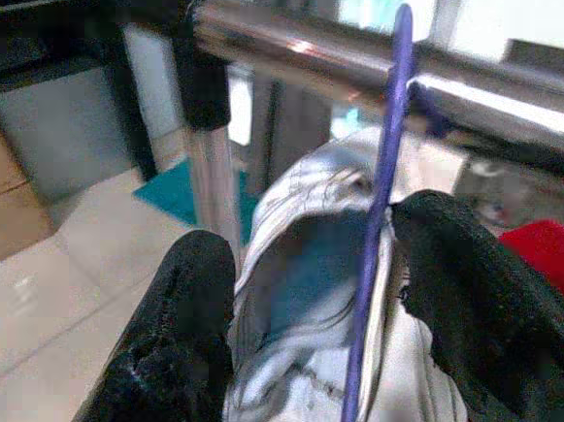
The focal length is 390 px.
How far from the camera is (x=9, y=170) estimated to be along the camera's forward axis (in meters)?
1.08

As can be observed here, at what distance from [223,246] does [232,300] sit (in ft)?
0.04

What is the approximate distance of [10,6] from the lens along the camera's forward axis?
36.72 inches

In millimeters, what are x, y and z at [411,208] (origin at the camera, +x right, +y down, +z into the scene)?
(31, -1, 94)

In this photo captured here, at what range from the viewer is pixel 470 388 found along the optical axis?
0.232 ft

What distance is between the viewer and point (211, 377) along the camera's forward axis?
2.79 inches

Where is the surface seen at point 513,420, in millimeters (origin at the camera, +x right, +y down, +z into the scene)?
(38, 35, 64)

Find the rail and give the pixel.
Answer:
[306, 58]

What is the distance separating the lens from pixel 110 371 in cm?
6.0

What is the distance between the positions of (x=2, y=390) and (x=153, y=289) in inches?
45.00

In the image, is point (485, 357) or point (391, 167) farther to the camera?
point (391, 167)

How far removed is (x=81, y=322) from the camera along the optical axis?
1.04m

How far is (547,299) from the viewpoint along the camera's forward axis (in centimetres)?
6.1

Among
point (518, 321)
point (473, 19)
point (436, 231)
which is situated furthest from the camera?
point (473, 19)

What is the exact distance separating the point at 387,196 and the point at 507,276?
0.04 m

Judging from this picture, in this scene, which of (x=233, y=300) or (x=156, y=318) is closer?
(x=156, y=318)

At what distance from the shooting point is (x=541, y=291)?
0.06 metres
